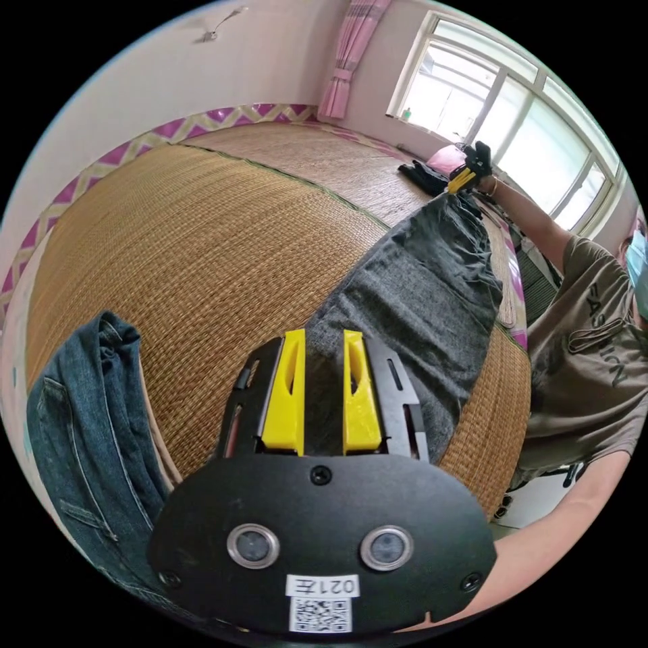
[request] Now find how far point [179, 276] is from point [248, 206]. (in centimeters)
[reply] 19.0 cm
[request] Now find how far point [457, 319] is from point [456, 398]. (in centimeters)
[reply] 13.9 cm
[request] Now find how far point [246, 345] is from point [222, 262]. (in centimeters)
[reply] 13.3 cm
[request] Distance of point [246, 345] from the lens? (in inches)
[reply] 7.7 in
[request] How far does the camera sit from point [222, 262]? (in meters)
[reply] 0.236 m
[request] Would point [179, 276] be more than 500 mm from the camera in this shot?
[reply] no
